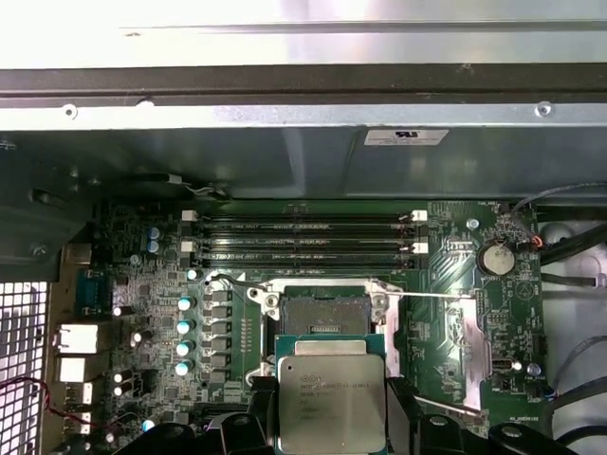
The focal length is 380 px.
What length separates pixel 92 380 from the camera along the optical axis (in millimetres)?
233

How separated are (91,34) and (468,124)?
0.325 meters

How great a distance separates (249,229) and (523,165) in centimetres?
16.3

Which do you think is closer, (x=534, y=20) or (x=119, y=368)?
(x=119, y=368)

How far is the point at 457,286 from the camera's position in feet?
0.811

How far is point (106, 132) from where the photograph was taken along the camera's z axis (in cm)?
11.3

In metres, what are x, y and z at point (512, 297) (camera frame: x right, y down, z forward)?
(0.139, 0.042, 0.246)

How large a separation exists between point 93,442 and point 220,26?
316 millimetres

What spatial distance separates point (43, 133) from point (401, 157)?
0.138 metres

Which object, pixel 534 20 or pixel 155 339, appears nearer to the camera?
pixel 155 339

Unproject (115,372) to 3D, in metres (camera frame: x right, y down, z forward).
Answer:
(-0.123, 0.092, 0.246)

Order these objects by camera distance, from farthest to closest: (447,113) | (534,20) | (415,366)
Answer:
(534,20) → (415,366) → (447,113)

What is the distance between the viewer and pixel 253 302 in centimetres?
25.0

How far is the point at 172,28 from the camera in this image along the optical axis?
0.304 meters

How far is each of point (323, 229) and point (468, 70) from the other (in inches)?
6.15

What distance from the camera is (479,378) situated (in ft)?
0.617

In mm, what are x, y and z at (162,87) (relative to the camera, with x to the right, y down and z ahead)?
(-41, -42, 109)

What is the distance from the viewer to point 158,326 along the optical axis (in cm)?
25.1

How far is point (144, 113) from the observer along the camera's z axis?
0.359ft

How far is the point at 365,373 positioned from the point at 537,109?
109mm

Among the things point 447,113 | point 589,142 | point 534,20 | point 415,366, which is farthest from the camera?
point 534,20

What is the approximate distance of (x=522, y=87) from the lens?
106 millimetres

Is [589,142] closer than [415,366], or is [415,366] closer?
[589,142]
